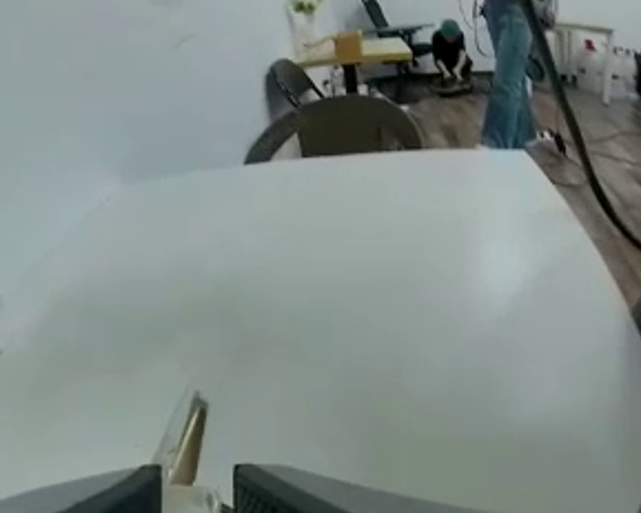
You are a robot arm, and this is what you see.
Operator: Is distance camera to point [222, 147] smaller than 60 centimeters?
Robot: No
